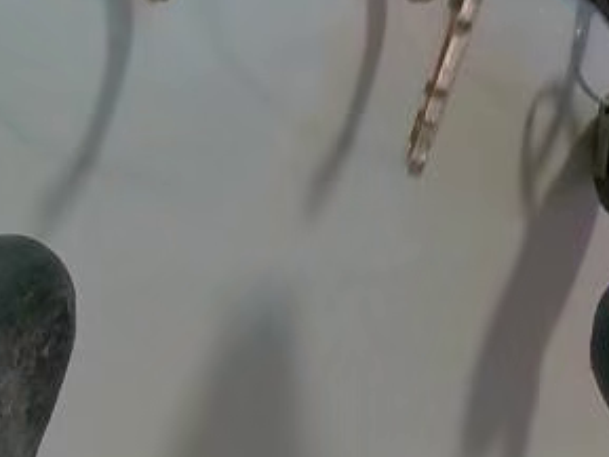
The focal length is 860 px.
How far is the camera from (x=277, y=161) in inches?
7.83

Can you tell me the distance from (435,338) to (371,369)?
19mm

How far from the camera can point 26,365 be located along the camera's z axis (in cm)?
8.4

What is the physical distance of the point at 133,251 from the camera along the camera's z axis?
19.0 centimetres

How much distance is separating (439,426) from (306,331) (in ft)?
0.17

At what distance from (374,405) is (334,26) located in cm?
9.8

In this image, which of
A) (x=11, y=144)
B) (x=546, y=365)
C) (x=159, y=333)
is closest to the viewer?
(x=11, y=144)

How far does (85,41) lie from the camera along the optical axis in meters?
0.18

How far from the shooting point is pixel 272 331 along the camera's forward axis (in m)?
0.21

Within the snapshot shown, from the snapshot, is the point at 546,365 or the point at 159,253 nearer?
the point at 159,253

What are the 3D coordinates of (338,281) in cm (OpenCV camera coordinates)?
(0.8, 1.3, 21.2)

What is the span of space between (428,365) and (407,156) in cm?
5.7

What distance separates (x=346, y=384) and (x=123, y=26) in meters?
0.10

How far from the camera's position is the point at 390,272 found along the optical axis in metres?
0.22

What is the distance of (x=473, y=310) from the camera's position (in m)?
0.23

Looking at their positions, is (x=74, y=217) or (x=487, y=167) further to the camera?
(x=487, y=167)

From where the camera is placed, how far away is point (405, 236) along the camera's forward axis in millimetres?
217

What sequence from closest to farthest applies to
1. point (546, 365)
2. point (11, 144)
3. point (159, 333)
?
1. point (11, 144)
2. point (159, 333)
3. point (546, 365)

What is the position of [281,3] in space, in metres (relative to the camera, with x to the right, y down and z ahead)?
(-0.005, -0.050, 0.191)

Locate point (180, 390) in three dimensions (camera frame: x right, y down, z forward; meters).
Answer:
(-0.029, 0.038, 0.203)

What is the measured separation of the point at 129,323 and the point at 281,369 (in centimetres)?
4.1

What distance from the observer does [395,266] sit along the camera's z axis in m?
0.22

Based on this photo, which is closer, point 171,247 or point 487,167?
point 171,247
